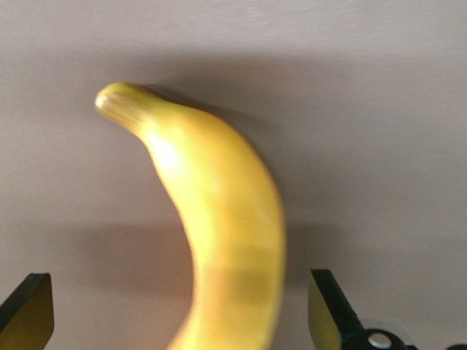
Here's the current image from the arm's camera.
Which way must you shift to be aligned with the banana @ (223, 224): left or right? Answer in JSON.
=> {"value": "right"}
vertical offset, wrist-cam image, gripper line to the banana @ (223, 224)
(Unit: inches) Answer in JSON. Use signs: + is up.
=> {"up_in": 0.8}
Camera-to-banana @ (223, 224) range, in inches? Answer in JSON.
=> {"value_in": 6.5}
